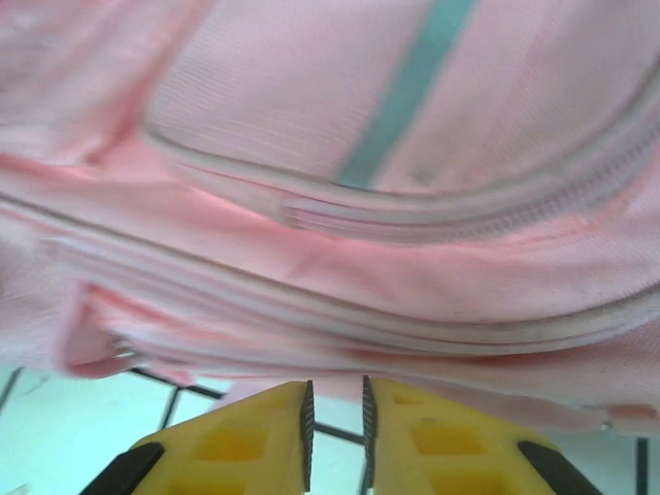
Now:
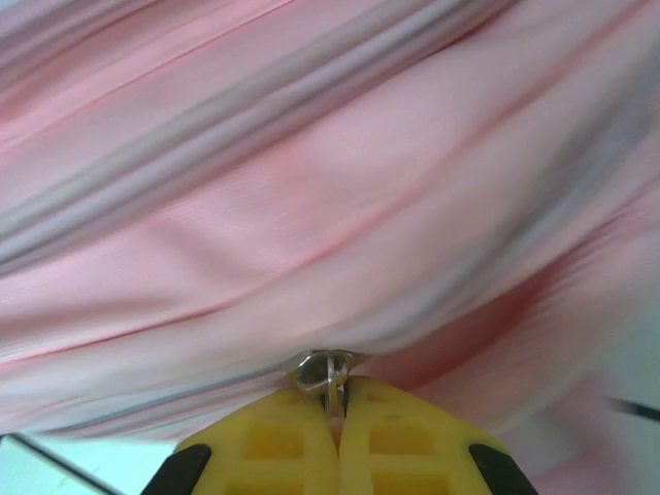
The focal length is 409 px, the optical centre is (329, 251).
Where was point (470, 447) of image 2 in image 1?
on the gripper
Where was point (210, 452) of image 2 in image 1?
on the gripper
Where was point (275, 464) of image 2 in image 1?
on the gripper
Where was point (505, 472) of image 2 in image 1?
on the gripper
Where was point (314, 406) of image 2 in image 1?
on the gripper
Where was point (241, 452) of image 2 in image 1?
on the gripper
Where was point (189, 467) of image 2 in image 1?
on the gripper
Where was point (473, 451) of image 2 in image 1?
on the gripper
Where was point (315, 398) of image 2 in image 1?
on the gripper
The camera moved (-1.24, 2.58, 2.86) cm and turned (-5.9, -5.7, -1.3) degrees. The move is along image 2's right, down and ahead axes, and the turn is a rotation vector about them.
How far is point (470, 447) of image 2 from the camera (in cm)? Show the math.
Same point in image 1: it moves with the camera, so can't triangulate
Estimated depth ≈ 6.1 cm
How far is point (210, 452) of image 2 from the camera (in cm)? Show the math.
Same point in image 1: it moves with the camera, so can't triangulate
Estimated depth ≈ 6.2 cm
